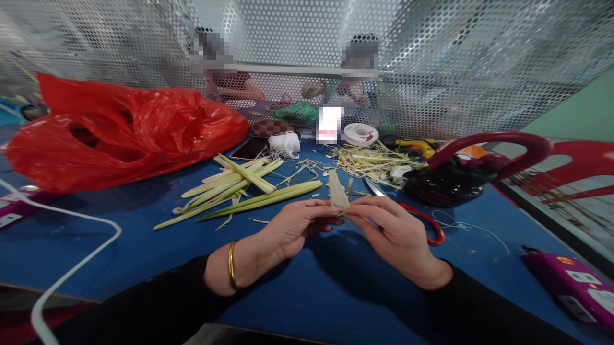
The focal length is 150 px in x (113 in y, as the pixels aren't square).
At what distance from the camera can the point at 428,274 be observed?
16.2 cm

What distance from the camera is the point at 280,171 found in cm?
40.0

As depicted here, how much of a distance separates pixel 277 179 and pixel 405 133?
47.0cm

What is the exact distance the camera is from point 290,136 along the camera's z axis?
42.3cm

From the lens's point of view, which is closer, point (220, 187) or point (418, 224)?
point (418, 224)

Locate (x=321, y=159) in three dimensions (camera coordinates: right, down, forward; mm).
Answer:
(53, -52, 454)

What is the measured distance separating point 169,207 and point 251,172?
0.586 ft

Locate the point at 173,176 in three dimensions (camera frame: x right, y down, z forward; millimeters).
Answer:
(-324, 12, 371)

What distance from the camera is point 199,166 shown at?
1.314ft

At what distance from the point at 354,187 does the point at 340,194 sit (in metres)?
0.16

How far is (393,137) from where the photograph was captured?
0.52m

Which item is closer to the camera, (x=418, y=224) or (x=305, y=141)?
(x=418, y=224)

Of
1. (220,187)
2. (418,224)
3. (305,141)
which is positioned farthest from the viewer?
(305,141)

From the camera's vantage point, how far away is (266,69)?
0.41m

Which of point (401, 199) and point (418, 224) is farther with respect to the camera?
point (401, 199)

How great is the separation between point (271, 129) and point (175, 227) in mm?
425

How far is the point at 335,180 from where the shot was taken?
0.23 metres

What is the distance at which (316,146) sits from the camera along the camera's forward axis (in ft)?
1.68

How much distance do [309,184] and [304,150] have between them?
0.659 ft

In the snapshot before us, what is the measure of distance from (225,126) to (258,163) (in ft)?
0.52

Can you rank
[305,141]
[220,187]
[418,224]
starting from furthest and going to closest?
[305,141] > [220,187] > [418,224]

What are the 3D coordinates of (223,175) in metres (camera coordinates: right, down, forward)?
(-0.188, 0.009, 0.347)

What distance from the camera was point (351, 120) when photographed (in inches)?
20.58
